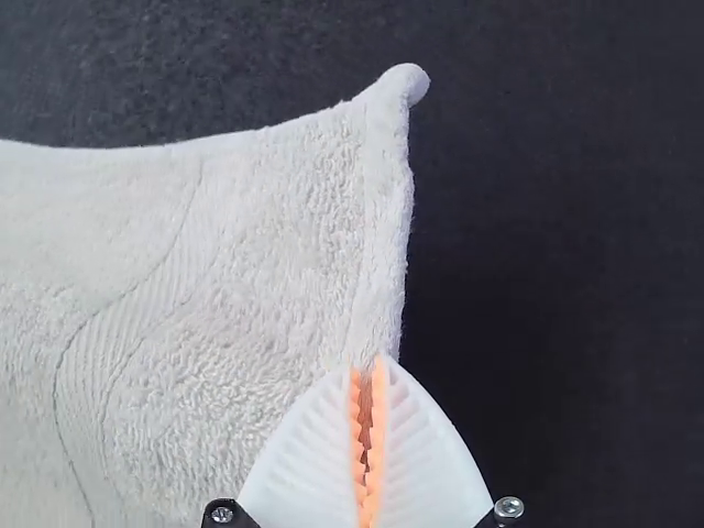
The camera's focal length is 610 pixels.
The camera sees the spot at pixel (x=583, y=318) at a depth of 18 cm.
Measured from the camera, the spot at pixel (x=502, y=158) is 20 cm away.
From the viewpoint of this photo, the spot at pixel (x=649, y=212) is 18 cm away.
